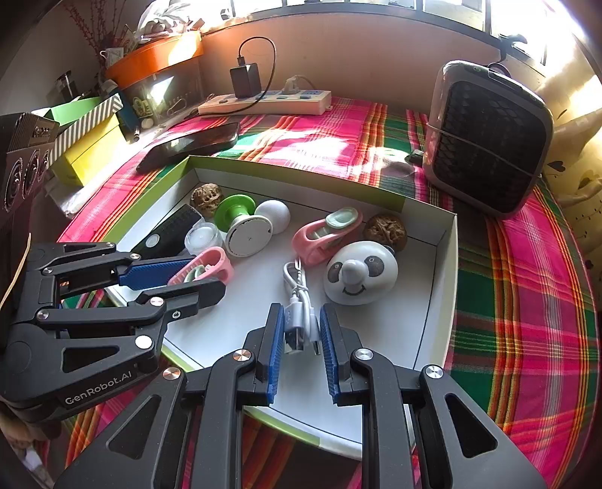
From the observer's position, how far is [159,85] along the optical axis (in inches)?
14.10

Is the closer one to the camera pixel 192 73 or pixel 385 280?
pixel 385 280

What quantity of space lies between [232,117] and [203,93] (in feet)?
0.886

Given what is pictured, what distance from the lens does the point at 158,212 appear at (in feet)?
0.621

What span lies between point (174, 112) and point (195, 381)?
611mm

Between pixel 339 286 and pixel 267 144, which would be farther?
pixel 267 144

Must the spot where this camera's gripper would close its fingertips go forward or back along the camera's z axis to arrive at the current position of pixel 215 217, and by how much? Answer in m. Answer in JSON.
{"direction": "forward", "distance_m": 0.025}

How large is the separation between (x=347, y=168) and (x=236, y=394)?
0.217 meters

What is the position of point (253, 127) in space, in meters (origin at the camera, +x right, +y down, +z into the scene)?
(-0.068, -0.188, 0.309)

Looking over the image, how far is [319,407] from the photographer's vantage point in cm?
10.2

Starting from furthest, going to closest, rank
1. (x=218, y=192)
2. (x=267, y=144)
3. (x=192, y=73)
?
(x=192, y=73)
(x=267, y=144)
(x=218, y=192)

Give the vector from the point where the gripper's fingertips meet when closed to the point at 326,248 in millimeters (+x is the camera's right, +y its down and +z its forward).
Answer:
(16, -39, 14)

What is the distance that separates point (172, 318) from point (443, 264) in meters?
0.159

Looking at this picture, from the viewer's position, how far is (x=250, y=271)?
6.13 inches

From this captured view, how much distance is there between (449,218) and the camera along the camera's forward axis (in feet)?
0.424

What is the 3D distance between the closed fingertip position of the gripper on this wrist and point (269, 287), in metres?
0.031

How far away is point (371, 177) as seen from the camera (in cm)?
21.0

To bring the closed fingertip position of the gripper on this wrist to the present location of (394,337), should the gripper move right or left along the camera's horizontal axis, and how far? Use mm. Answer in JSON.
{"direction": "right", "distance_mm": 54}

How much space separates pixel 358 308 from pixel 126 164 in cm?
43.2

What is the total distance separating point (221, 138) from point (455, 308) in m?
0.315

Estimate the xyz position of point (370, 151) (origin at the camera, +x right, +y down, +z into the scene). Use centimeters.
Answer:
(8.1, -11.5, 23.7)

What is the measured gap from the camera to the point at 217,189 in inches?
7.19

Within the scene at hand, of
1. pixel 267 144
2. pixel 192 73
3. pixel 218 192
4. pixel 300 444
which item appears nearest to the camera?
pixel 300 444

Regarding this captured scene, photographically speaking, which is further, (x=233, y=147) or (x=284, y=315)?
(x=233, y=147)

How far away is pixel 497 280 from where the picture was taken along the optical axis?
13.3 cm

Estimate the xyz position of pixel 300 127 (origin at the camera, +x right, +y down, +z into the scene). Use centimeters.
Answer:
(0.2, -17.3, 28.8)

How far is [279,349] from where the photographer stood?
0.090 metres
